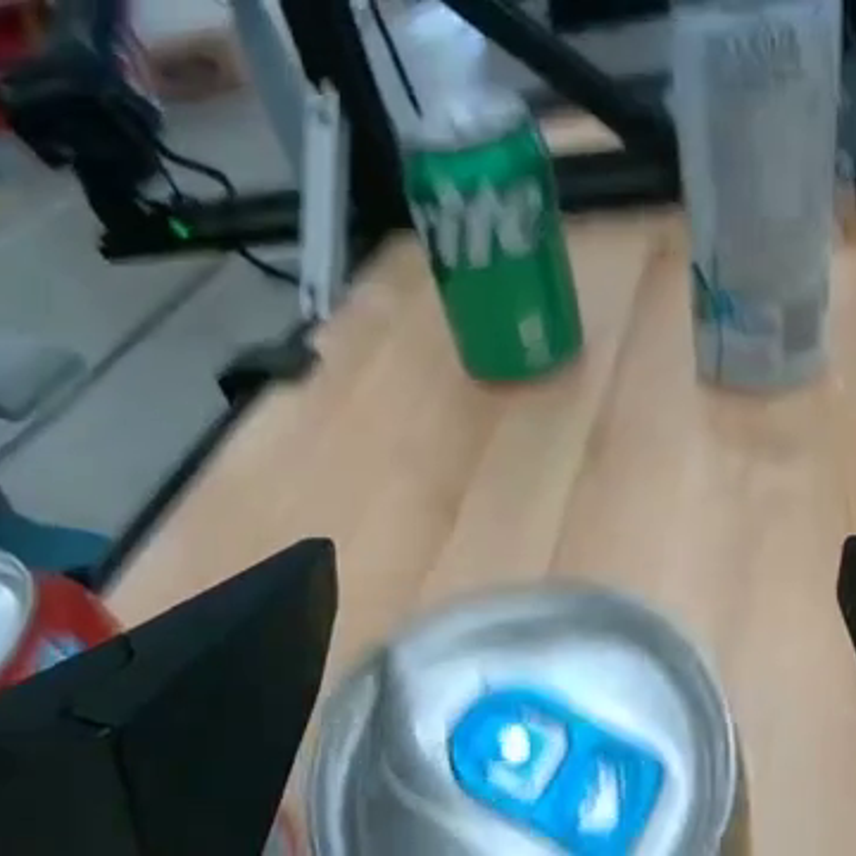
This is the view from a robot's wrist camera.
Estimate the green can's real width, not how big it looks in the image. 60 mm
